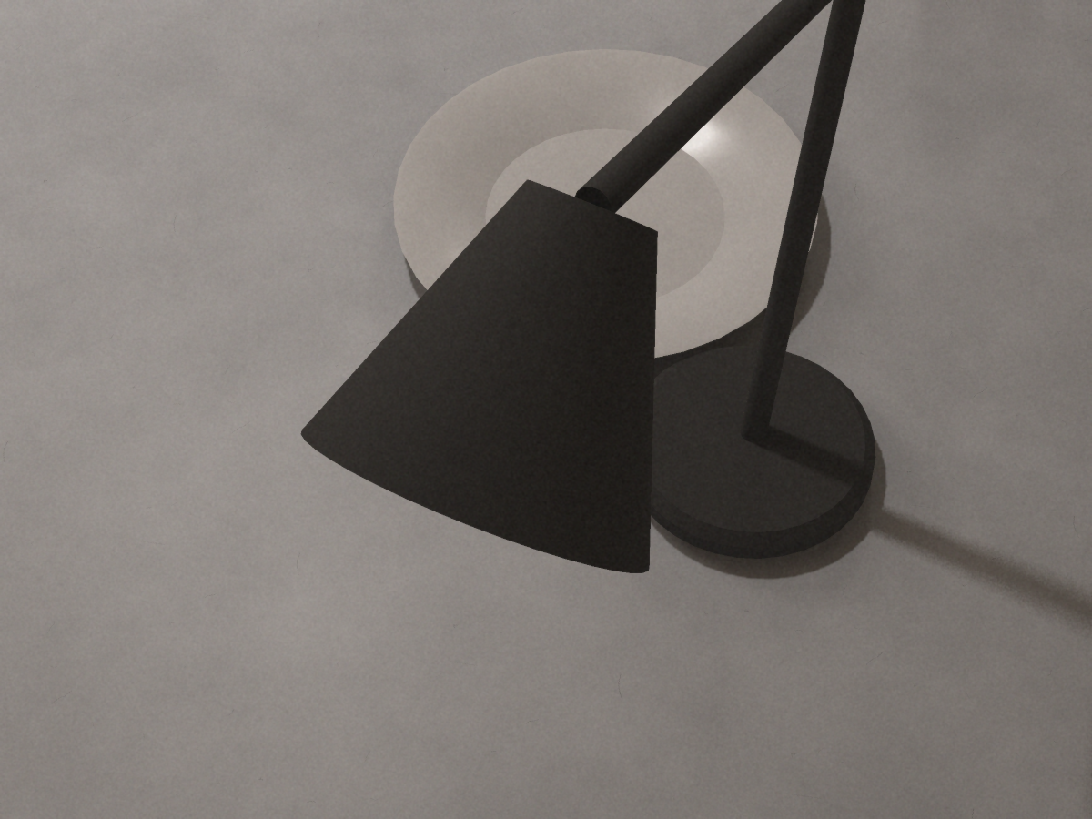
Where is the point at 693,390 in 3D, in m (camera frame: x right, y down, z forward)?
(0.066, -0.008, 0.883)

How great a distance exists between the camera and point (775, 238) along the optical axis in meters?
0.943

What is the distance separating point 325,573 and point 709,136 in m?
0.307

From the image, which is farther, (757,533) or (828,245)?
(828,245)

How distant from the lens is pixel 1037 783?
784 millimetres

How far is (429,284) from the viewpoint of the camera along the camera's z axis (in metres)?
0.924

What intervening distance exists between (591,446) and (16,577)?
408 millimetres

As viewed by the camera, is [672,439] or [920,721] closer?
[920,721]

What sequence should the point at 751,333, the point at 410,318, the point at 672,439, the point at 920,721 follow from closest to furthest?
the point at 410,318 < the point at 920,721 < the point at 672,439 < the point at 751,333

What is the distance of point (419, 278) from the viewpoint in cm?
92.7

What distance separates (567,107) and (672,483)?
244 mm

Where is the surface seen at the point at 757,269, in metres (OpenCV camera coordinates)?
(0.100, -0.066, 0.932)

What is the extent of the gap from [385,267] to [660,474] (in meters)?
0.188

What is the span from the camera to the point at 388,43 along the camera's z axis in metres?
1.049

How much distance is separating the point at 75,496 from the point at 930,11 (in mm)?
518

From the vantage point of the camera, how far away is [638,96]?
1.006 m

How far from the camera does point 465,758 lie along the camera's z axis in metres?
0.796

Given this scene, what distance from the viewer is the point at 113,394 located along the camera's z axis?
2.990 ft

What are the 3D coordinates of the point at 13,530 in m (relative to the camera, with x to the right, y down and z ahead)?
(-0.234, 0.053, 0.867)

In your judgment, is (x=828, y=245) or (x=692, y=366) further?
(x=828, y=245)

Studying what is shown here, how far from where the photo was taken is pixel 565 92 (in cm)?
100.7

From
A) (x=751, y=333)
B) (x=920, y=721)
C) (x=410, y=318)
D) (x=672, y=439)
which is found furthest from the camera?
(x=751, y=333)

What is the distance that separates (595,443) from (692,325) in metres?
0.388
